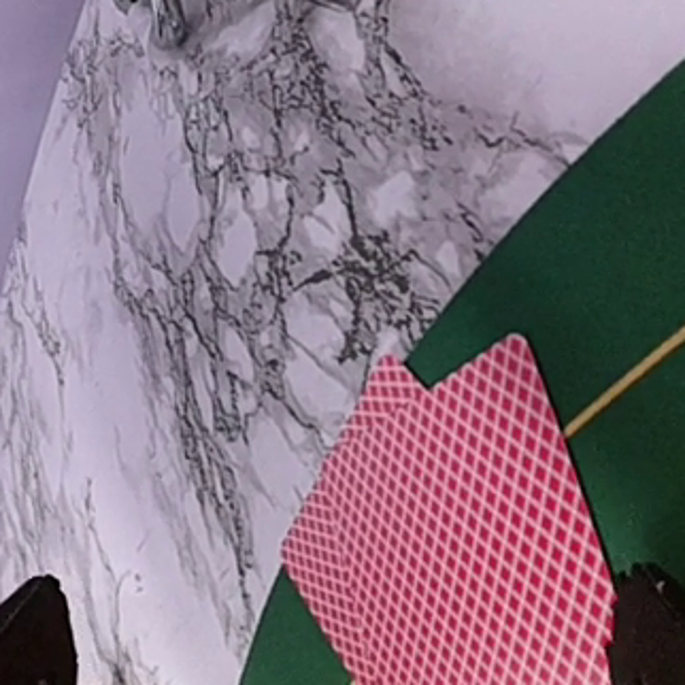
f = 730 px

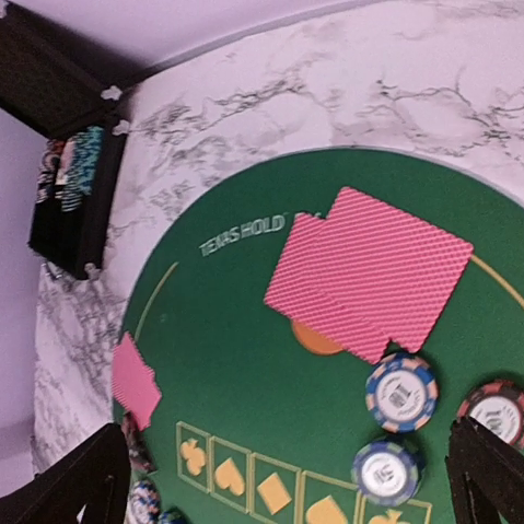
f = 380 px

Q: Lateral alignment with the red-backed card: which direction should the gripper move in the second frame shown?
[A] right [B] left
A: A
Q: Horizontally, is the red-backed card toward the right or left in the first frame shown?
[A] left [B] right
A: B
